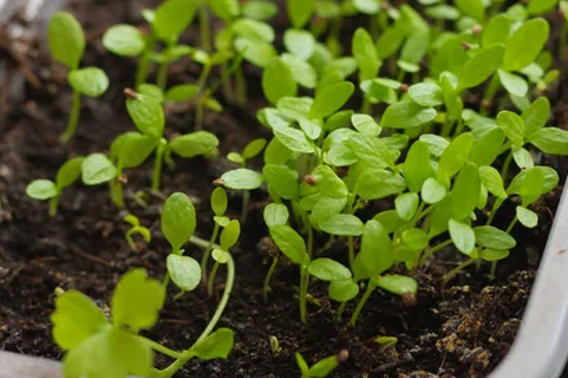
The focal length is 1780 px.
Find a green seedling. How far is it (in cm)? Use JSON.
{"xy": [122, 337], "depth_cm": 28.2}
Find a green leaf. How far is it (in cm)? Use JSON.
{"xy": [108, 362], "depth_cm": 28.2}
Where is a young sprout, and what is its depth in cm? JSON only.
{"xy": [71, 58], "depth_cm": 35.6}
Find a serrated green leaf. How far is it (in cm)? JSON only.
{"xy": [137, 301], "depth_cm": 28.1}
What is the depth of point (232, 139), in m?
0.368
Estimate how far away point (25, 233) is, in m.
0.353
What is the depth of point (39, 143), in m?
0.371
